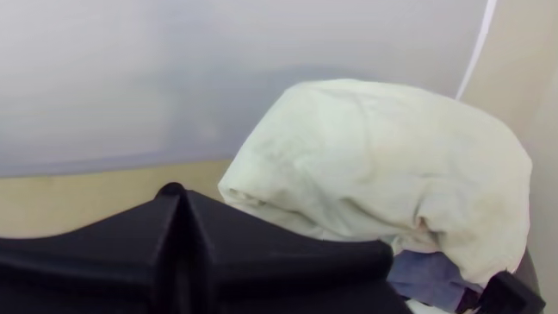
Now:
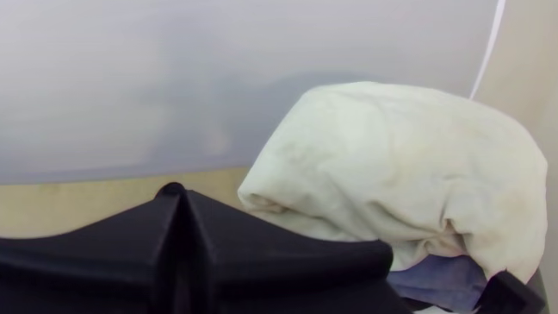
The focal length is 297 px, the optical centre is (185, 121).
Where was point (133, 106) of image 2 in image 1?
[124, 101]
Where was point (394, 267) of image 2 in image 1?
hidden
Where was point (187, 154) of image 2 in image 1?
[178, 147]
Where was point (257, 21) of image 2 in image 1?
[243, 17]
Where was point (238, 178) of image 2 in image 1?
[220, 172]
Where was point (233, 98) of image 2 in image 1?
[222, 92]
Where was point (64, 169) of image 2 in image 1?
[59, 162]
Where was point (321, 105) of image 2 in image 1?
[302, 102]
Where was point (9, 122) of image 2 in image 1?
[5, 118]
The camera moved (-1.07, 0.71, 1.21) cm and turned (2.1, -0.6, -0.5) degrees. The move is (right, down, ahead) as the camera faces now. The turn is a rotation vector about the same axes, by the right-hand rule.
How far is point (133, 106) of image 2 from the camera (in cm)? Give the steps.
In image 1: (124, 101)
Lens distortion: small
With the camera's turn undone = (124, 101) rotated by (-2.1, 0.6, 0.5) degrees = (127, 111)
Parallax in x = 127 - 133 = -6 px, too small to triangulate
Estimated depth ≈ 44.2 cm
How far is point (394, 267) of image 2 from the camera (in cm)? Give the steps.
In image 1: hidden, so can't triangulate
Estimated depth ≈ 15.5 cm
